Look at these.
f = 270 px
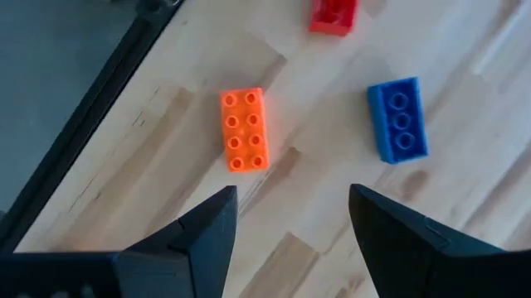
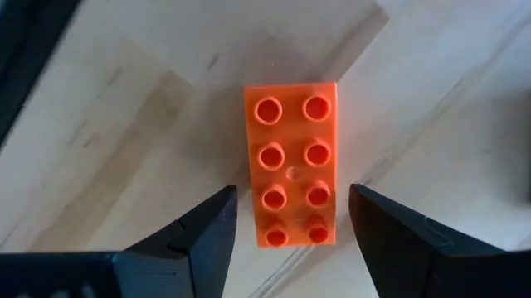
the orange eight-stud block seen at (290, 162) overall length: 2.4 inches
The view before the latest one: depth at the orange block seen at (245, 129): 8.2 inches
